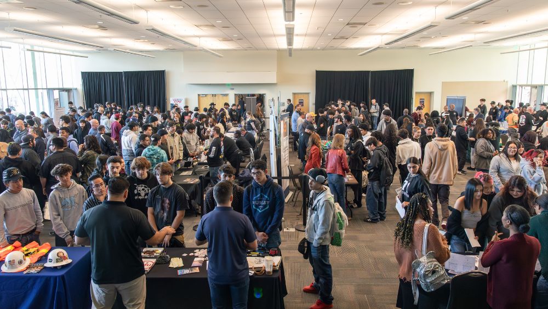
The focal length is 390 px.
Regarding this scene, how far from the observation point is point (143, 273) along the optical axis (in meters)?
2.82

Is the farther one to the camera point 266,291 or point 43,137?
point 43,137

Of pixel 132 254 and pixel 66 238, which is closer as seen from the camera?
pixel 132 254

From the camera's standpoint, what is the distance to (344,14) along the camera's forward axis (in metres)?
8.62

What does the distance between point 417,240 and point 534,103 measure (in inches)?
688

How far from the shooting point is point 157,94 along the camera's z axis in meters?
17.9

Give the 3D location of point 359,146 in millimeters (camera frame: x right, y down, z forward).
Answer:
(1399, -139, 6348)

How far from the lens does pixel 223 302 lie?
285 centimetres

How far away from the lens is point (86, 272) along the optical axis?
10.5ft

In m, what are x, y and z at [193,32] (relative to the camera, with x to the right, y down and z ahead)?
(-2.35, -3.57, 11.30)

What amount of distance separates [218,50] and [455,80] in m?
10.7

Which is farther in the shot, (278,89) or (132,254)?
(278,89)

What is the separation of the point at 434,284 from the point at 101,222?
2.35 meters

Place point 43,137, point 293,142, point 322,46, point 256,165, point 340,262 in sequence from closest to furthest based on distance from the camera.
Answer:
point 256,165, point 340,262, point 43,137, point 293,142, point 322,46

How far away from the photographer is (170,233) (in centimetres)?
307

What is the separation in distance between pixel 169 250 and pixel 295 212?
3.38 m

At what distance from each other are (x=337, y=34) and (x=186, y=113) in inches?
211

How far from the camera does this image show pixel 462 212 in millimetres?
3701

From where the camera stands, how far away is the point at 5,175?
11.6ft

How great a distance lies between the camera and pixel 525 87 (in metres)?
17.1

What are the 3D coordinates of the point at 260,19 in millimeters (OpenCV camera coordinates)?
(-320, -3211, 9227)

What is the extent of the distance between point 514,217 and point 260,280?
1.88 metres

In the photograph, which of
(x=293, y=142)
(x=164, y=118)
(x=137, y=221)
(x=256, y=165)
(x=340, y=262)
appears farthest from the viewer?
(x=293, y=142)
